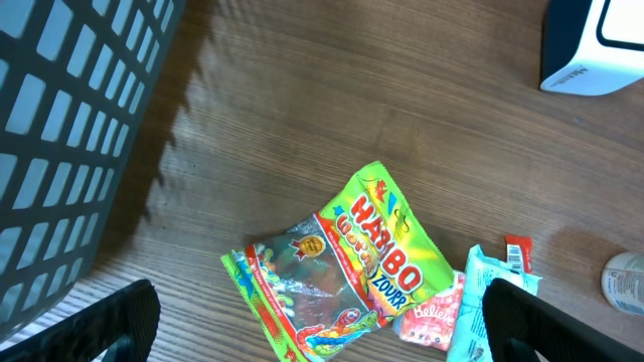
For alignment with the white barcode scanner at (594, 28), the direction of travel is right.
In the pointing direction, the distance still to close between the jaws and the white barcode scanner at (594, 28) is 26.2 cm.
For the jaws to point directly at the white barcode scanner at (594, 28), the camera frame direction is up.
